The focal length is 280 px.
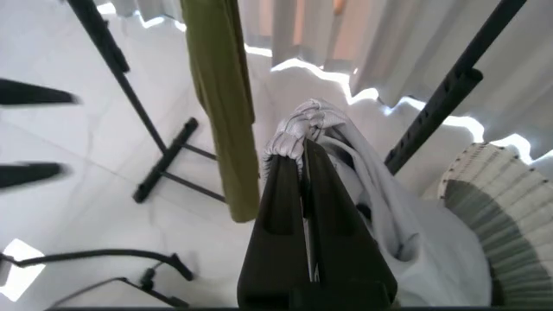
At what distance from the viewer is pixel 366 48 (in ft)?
3.673

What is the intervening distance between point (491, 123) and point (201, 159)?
3.922 ft

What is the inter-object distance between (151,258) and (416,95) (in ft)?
4.012

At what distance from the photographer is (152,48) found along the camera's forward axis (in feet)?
4.850

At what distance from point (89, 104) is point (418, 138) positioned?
137.0 centimetres

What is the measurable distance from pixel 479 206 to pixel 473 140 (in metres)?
0.540

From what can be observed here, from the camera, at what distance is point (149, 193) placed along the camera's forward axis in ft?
3.481

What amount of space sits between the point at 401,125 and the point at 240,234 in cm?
82.8

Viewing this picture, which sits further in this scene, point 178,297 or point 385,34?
point 385,34

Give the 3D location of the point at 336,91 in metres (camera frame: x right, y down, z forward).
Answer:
(0.302, -0.303, 1.343)

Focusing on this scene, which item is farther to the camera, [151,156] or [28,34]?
[28,34]

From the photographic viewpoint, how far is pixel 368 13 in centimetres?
106.2

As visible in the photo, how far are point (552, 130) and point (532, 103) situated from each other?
16.5 cm

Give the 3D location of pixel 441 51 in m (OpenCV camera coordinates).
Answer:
(0.612, -0.376, 1.016)

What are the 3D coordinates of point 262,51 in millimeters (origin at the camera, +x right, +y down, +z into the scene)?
(-56, -531, 1446)

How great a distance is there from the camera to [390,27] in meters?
1.031

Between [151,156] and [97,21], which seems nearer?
[97,21]

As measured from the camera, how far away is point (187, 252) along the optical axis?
95.6cm

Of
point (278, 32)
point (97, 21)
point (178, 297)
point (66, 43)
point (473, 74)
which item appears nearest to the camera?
point (473, 74)

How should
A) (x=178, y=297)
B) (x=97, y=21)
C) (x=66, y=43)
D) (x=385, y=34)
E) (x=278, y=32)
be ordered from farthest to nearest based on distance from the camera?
(x=66, y=43) → (x=278, y=32) → (x=385, y=34) → (x=178, y=297) → (x=97, y=21)

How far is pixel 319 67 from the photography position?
1372mm

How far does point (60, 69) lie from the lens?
4.596ft

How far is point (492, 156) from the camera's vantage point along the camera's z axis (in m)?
0.693
